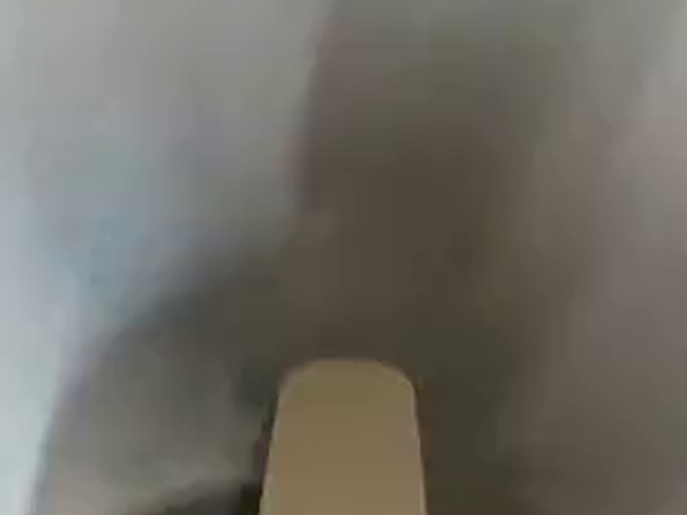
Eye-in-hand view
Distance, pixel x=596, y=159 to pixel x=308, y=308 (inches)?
About 3.0 in apart.
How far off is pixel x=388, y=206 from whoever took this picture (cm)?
Close to 21.1 cm.
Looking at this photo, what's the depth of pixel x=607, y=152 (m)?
I'd say 0.205 m.
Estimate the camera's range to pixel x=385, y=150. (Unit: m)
It's roughly 0.205 m from the lens.
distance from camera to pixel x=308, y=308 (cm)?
I'd estimate 22.3 cm.
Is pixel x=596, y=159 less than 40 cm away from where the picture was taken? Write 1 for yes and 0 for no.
1
